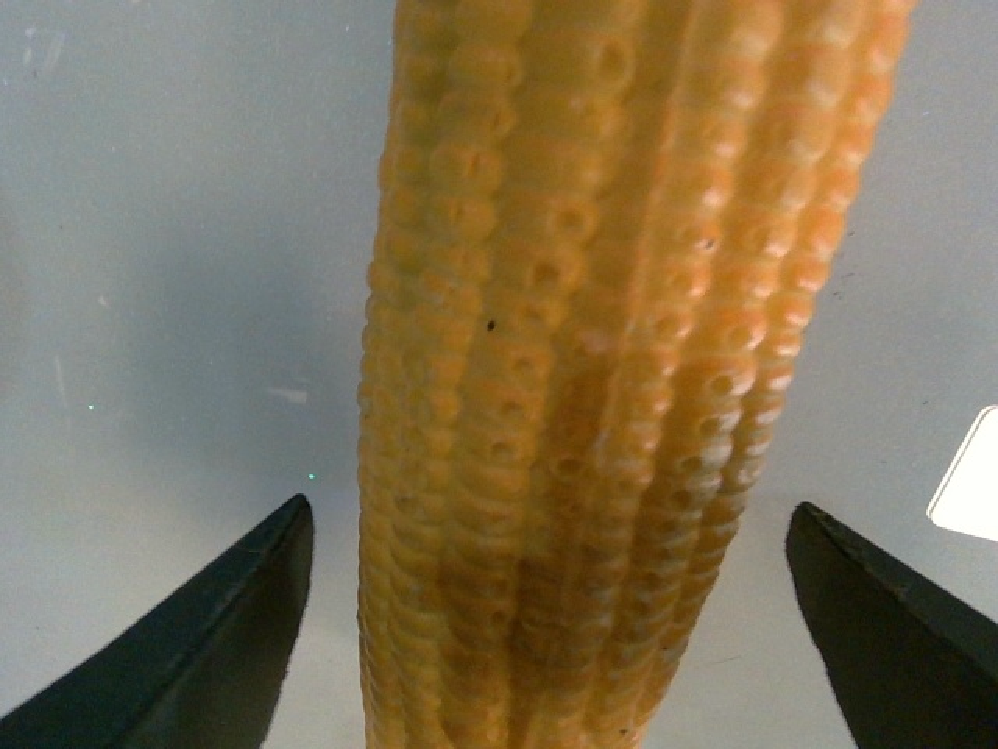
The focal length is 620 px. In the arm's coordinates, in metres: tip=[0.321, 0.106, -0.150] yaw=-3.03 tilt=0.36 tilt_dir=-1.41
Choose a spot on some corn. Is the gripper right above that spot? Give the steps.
Corn: pixel (546, 392)
Where the gripper would land: (548, 521)
Gap right in the image ~ -0.004 m
Gap up in the image ~ 0.028 m
Image right, in the arm's axes = (cos(yaw), sin(yaw)) = (cos(-3.03), sin(-3.03)) = (-0.994, -0.111)
Image up, in the arm's axes = (-sin(yaw), cos(yaw)) = (0.111, -0.994)
Move = gap right * image right + gap up * image up = -0.004 * (-0.994, -0.111) + 0.028 * (0.111, -0.994) = (0.007, -0.027) m
Goal = tip + move = (0.321, 0.106) + (0.007, -0.027) = (0.328, 0.079) m
Length of the move = sqrt(0.007**2 + (-0.027)**2) = 0.028 m
Lined up (within 0.02 m)? 0.028 >= 0.02, so no
